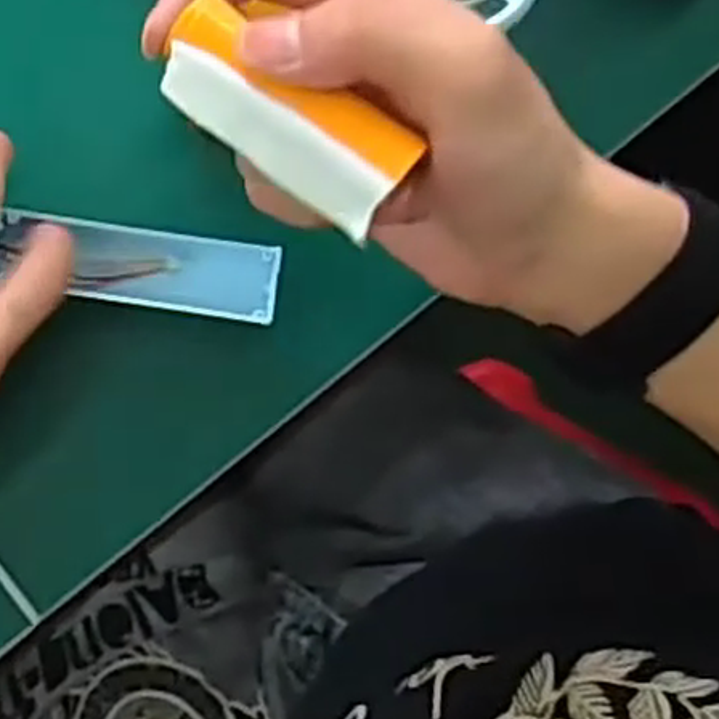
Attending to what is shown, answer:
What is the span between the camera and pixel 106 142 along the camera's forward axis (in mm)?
452

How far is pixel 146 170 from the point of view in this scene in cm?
45.7

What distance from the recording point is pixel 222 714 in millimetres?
468

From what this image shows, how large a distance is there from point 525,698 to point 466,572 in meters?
0.06

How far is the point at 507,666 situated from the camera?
0.40 m

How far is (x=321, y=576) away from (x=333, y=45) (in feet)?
0.95

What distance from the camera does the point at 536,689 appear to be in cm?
39.9

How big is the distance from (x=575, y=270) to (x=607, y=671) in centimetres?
14.5

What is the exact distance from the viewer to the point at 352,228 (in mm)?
283

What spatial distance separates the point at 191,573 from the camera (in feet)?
1.65

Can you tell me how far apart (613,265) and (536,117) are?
0.05 meters

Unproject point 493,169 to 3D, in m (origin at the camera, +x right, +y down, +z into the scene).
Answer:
(0.032, -0.047, 0.279)

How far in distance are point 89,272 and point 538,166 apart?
0.576 ft

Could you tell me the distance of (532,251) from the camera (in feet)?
1.00

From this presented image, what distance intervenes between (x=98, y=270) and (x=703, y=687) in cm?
23.1

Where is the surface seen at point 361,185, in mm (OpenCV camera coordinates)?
(0, -43, 277)

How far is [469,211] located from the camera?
0.955 ft

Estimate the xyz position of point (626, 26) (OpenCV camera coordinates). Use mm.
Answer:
(102, -129, 440)
